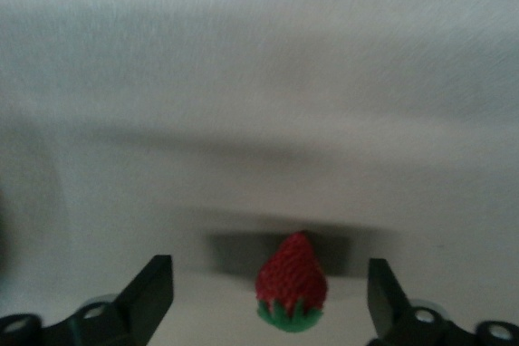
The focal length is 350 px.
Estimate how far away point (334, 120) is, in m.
0.137
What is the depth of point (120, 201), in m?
0.158
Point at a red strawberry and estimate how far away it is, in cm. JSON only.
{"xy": [291, 283], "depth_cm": 13.7}
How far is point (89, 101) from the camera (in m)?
0.144
